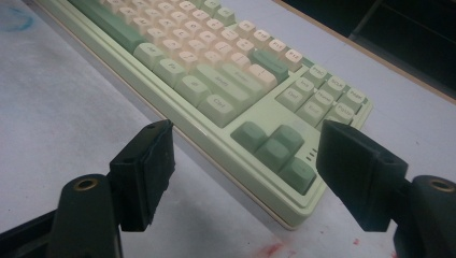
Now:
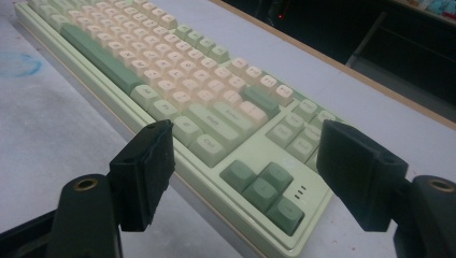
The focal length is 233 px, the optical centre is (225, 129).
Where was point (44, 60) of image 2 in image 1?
[36, 16]
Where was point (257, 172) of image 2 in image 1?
[269, 133]
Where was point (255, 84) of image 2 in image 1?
[263, 47]
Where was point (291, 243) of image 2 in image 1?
[304, 201]
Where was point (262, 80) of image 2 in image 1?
[271, 44]
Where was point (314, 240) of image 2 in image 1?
[323, 202]
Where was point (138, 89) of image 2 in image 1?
[141, 47]
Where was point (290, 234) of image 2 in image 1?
[303, 193]
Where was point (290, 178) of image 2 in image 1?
[302, 141]
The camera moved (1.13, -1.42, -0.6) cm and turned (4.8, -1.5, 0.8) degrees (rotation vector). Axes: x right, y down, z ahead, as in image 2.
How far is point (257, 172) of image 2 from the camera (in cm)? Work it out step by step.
Same point in image 1: (269, 133)
Lens distortion: small
Corrected for the turn = (269, 133) rotated by (-4.8, 1.5, -0.8) degrees = (276, 152)
Parallax in y = 152 - 172 = -20 px
Pixels from centre = 152 - 129 = 23 px
Depth = (focal length * move down - pixels from centre * move ahead) / parallax = (233 * (-1.42) - 23 * (-0.6)) / (-20) = (-330.86 - (-13.8)) / (-20) = -317.06 / (-20) = 15.9 cm
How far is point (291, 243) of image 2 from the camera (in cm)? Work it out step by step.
Same point in image 1: (304, 201)
Lens distortion: small
Corrected for the turn = (304, 201) rotated by (-4.8, 1.5, -0.8) degrees = (315, 223)
Parallax in x = 315 - 291 = 24 px
Pixels from centre = 315 - 225 = 90 px
Depth = (focal length * move right - pixels from centre * move ahead) / parallax = (233 * 1.13 - 90 * (-0.6)) / 24 = (263.29 - (-54)) / 24 = 317.29 / 24 = 13.2 cm
